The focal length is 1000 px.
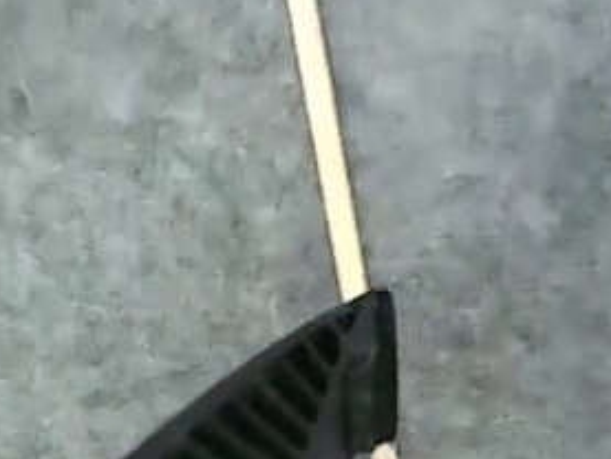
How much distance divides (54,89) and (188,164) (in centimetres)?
3.2

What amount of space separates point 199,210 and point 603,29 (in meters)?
0.099

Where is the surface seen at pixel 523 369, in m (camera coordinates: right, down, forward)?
(0.051, 0.033, 0.233)

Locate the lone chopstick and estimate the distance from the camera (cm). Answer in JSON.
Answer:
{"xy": [316, 69], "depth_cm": 21.9}

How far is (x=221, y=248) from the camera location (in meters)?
0.226

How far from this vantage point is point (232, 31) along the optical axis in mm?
217

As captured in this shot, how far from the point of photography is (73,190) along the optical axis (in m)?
0.224

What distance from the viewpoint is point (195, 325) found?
0.753ft

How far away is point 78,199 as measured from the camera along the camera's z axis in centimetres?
22.4

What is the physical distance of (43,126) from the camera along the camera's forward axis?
0.725ft

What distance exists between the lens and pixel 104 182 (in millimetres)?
223

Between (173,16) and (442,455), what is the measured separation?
0.384 ft

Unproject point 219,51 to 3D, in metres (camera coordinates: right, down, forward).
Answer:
(-0.018, -0.038, 0.218)

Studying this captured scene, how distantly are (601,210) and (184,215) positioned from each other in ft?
0.310

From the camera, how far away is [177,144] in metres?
0.222
